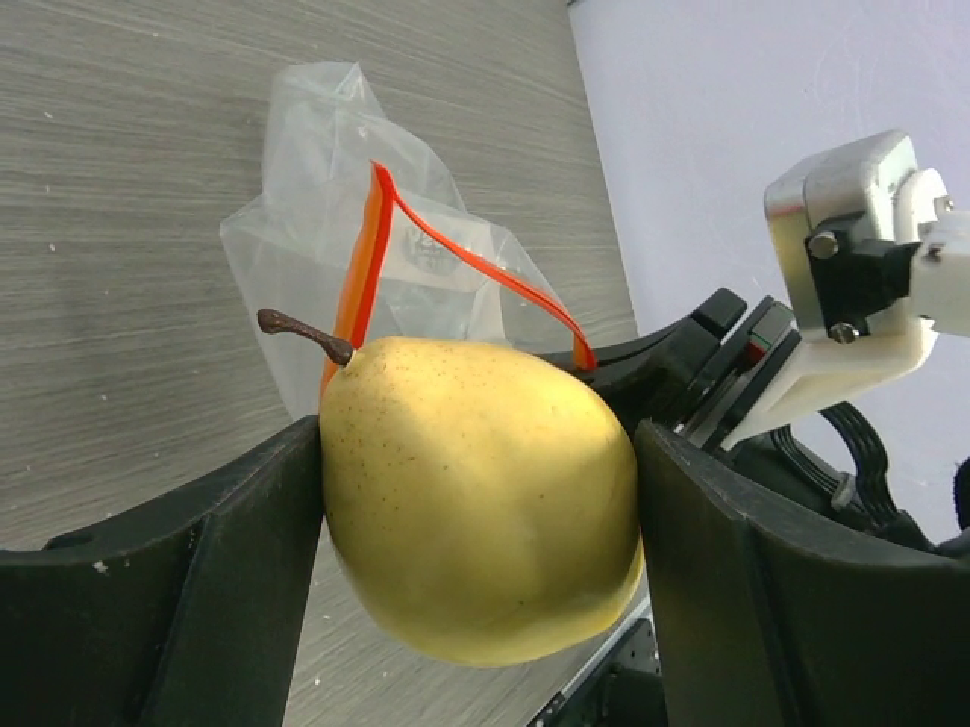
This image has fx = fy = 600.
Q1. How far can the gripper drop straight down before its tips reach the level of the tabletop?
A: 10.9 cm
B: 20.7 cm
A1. B

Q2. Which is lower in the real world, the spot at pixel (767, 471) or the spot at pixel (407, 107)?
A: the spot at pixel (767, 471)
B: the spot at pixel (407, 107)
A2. B

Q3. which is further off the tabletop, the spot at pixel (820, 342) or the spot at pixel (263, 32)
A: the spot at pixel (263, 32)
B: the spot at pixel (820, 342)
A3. B

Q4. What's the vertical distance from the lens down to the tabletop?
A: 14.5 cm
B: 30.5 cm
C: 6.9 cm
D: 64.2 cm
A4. B

